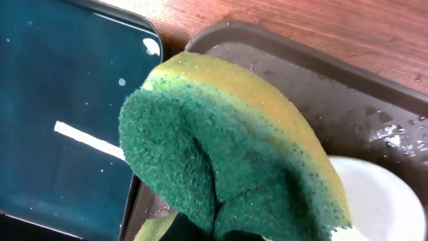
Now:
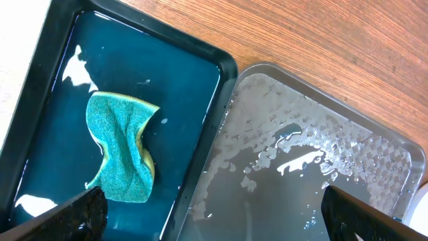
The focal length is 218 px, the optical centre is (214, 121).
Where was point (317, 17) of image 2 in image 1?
out of view
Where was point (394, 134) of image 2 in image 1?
out of view
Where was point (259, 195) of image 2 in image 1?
hidden
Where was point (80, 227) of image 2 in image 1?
on the gripper
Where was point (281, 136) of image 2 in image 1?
hidden
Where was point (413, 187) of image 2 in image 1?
out of view
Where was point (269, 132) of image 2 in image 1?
hidden
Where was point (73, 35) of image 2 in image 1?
out of view
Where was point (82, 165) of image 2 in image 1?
[31, 159]
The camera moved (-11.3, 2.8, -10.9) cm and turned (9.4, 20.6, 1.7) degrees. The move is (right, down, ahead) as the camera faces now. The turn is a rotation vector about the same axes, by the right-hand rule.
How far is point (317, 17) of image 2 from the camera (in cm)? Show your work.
Match in image 1: out of view, so can't triangulate
Depth by eye ~ 30.7 cm
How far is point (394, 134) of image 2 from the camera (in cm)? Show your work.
Match in image 1: out of view, so can't triangulate
Depth by eye ~ 36.5 cm
